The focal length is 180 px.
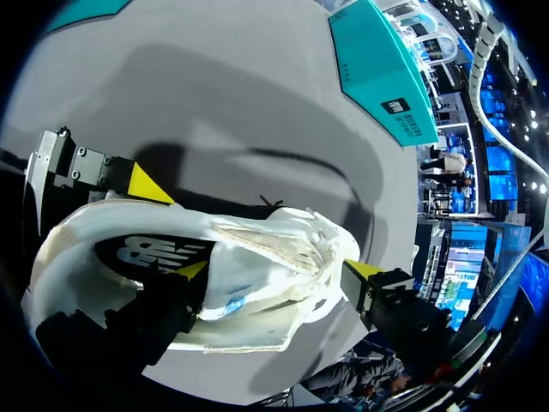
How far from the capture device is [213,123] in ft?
0.523

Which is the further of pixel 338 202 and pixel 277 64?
pixel 338 202

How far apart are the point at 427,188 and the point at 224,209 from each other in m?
5.575

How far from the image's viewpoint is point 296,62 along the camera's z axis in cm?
22.3

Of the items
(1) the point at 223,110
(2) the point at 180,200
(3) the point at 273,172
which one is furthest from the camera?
(3) the point at 273,172

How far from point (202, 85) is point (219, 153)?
0.078 meters

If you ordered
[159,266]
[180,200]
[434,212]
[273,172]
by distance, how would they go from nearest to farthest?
[159,266] → [180,200] → [273,172] → [434,212]

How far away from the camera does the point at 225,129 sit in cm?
16.7

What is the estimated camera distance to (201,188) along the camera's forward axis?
0.155 m

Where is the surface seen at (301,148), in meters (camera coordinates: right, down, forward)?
(0.029, -0.062, 0.223)

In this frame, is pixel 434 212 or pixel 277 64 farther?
pixel 434 212

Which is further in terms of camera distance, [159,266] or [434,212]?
[434,212]

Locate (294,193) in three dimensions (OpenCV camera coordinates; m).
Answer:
(0.019, -0.006, 0.216)

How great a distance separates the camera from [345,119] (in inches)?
11.20

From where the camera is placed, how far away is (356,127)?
30.6 cm

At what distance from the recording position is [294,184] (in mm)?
216

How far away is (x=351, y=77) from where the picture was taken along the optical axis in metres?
0.263

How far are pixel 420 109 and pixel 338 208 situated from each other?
292 millimetres

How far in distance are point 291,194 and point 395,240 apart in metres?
0.418

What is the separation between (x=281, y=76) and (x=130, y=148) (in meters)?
0.202

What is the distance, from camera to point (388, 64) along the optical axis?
196 mm

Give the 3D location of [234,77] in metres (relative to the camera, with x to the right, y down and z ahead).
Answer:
(-0.050, -0.137, 0.169)
